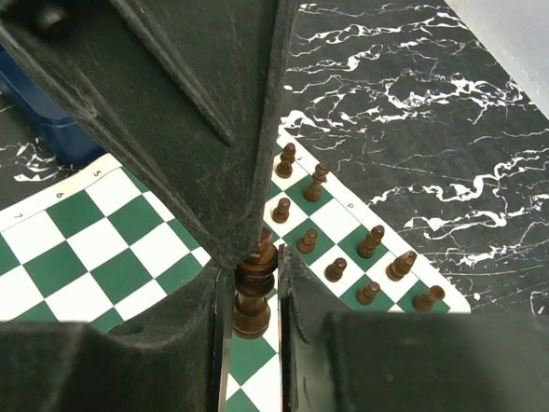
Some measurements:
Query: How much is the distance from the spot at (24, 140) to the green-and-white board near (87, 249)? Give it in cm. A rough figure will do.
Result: roughly 14 cm
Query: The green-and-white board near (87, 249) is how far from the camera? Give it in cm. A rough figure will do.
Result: roughly 34 cm
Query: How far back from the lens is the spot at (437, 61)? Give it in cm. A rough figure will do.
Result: roughly 56 cm
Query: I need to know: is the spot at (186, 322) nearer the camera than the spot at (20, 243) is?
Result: yep
